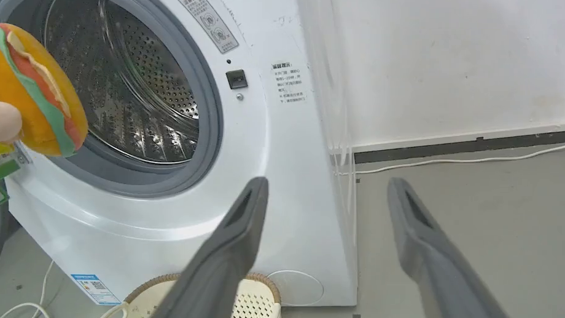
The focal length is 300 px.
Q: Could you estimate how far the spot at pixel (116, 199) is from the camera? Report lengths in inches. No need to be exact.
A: 22
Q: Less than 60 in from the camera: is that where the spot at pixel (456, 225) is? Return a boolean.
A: True
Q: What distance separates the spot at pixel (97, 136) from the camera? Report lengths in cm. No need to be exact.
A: 60
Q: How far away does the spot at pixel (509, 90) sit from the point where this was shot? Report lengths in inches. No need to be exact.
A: 31
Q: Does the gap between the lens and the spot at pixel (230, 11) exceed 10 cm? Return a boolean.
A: True
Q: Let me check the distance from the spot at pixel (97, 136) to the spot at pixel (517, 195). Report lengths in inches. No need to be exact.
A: 38
